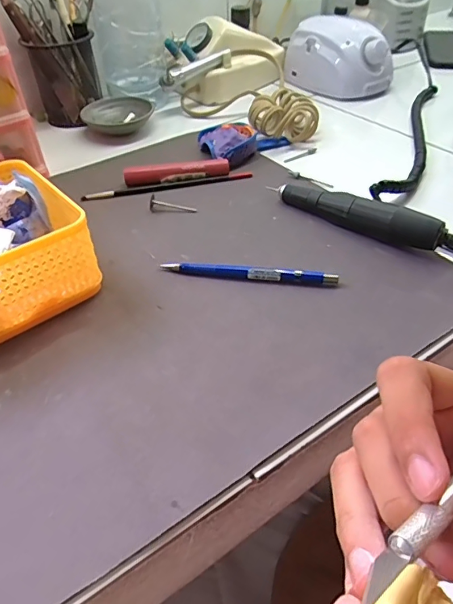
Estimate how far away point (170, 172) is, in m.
0.456
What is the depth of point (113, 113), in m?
0.560
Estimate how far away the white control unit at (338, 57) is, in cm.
64.0
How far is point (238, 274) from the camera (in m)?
0.347
